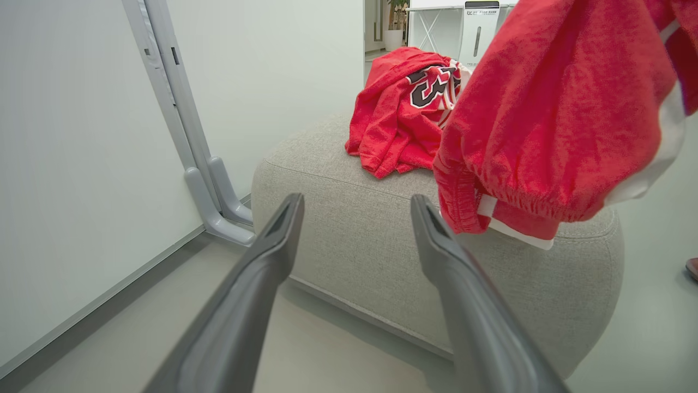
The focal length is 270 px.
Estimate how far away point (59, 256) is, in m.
0.44
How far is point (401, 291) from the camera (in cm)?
36.2
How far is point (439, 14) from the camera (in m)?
3.25
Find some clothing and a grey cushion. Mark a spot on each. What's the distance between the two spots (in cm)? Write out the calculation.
Clothing: at (405, 101), depth ≈ 36.0 cm
Grey cushion: at (357, 263), depth ≈ 38.2 cm
Gap in the image plane ≈ 23.4 cm
Depth gap = 38.2 - 36.0 = 2.2 cm
Straight-line distance = √(gap in the image plane² + depth gap²) = √(23.4² + 2.2²) = 23.5 cm
